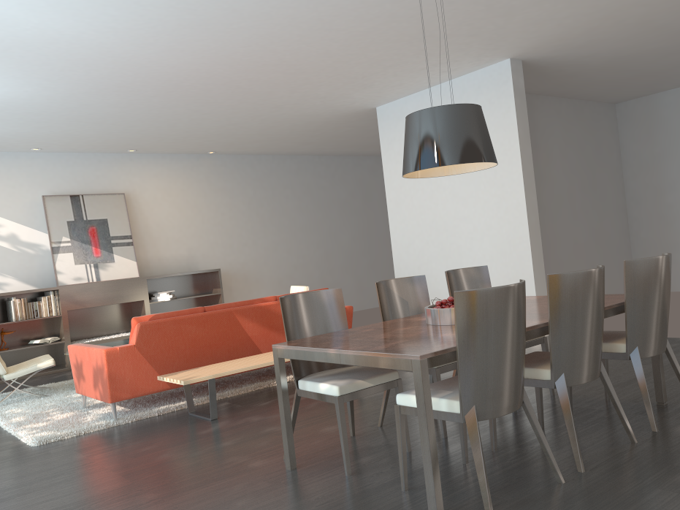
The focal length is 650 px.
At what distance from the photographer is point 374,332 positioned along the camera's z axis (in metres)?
3.74

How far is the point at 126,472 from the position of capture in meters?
3.96

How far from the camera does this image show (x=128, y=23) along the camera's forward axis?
5058mm

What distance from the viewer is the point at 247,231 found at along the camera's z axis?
11610 millimetres

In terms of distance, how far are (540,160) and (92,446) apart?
23.3ft

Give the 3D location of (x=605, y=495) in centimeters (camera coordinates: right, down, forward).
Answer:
(116, 105, 283)

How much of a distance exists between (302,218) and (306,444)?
8.48 metres

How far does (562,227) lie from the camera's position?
9.52 meters

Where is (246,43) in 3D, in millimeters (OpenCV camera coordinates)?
(-837, -1893, 5810)

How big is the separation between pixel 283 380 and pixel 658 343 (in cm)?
220

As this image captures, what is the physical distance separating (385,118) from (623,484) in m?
6.66

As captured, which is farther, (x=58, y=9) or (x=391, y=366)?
(x=58, y=9)

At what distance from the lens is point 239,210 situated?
11.5 m

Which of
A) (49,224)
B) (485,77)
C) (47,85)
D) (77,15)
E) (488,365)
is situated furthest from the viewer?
(49,224)

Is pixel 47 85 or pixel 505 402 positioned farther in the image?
pixel 47 85

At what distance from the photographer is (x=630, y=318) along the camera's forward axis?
3.72 m

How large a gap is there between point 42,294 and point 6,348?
0.87 m

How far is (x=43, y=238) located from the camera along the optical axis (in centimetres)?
946

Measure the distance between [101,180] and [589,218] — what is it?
24.8ft

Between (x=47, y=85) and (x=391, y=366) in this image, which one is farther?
(x=47, y=85)

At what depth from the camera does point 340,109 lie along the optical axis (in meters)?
8.90

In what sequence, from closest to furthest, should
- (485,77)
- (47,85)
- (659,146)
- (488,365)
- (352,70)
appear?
(488,365), (47,85), (352,70), (485,77), (659,146)

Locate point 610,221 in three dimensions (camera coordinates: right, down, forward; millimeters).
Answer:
(4352, -533, 10386)
